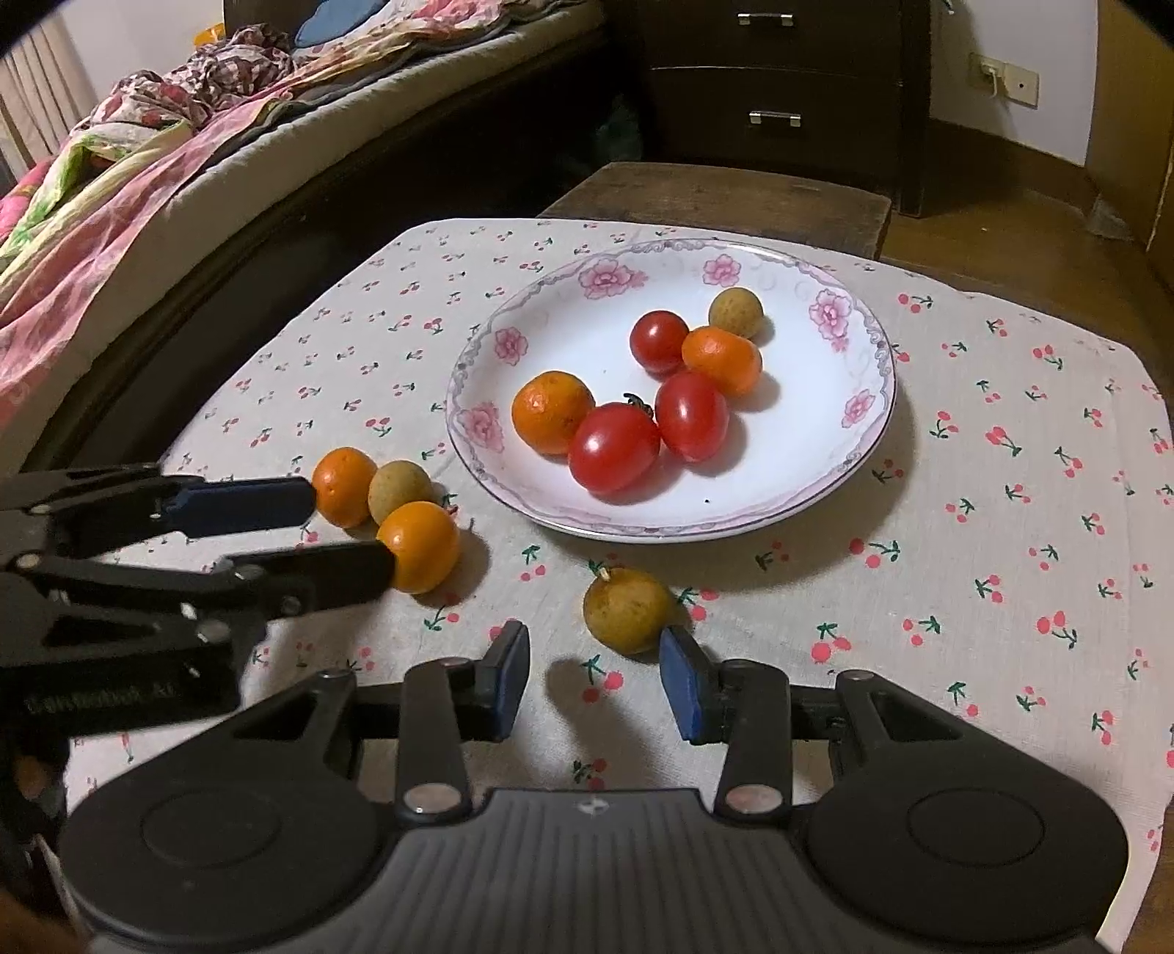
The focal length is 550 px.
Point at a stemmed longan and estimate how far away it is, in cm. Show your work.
Position in the image: (628, 609)
Edges: (604, 644), (649, 574)
Apparent size = sqrt((649 - 604)^2 + (644 - 574)^2) = 83 px
Actual size ≈ 2.6 cm
Distance from the camera = focal length * actual size / apparent size = 550 * 2.6 / 83 = 17.2 cm
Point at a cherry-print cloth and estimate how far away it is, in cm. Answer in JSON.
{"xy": [990, 557], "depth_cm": 16.4}
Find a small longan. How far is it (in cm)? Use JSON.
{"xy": [400, 487], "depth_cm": 21.5}
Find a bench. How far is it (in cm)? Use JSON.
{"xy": [734, 202], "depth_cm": 37.3}
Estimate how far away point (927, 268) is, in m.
0.682
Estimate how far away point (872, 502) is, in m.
0.191
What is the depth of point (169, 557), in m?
0.254
